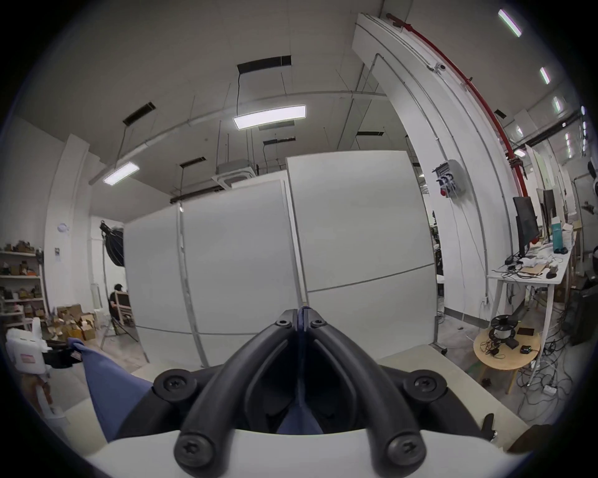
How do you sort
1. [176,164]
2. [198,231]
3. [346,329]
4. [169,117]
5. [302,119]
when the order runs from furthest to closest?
[176,164] > [302,119] > [169,117] > [198,231] > [346,329]

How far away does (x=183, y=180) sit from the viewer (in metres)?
6.760

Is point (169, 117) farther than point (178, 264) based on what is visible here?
Yes

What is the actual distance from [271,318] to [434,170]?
2.278m

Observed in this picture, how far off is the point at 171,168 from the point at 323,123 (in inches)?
246.87

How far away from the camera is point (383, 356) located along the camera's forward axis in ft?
3.955

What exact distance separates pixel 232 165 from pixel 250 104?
1.575 metres

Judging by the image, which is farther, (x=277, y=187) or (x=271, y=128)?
(x=271, y=128)

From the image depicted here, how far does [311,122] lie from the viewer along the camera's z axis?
17.133 feet

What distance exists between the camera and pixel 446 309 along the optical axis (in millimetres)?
1717

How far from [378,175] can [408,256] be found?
72.4 cm

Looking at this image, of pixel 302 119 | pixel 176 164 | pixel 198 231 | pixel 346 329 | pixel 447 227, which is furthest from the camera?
pixel 176 164

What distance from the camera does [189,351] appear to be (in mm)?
1253

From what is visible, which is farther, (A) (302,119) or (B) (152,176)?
(B) (152,176)

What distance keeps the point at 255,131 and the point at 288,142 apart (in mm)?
1424

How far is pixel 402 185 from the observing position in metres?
1.346

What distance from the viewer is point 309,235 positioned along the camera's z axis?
1320 millimetres

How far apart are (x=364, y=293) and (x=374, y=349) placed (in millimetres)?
520

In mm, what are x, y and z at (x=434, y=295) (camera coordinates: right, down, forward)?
(1238, 506, 1250)

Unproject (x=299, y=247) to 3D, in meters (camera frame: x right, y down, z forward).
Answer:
(0.006, 0.057, 1.321)

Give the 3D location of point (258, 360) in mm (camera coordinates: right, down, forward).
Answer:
(-16, 50, 61)

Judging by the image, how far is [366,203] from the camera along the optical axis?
1.334 m

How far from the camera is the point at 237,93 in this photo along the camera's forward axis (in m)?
3.256
